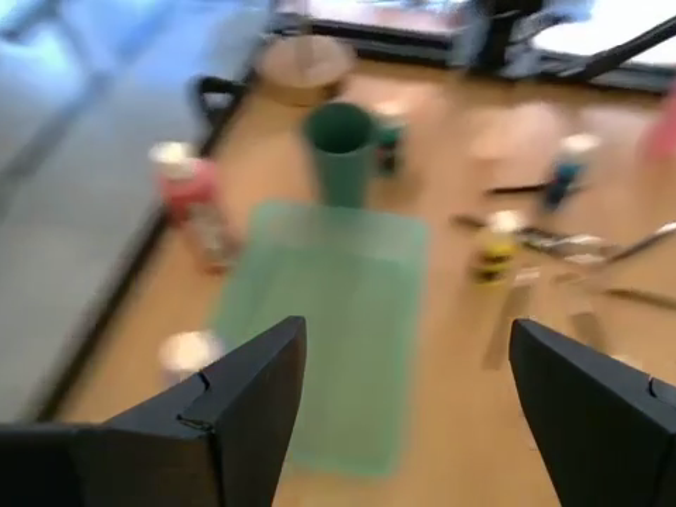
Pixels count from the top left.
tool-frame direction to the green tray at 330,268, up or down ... down
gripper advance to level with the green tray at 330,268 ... 39.0 cm
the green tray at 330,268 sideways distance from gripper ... 5.1 cm left
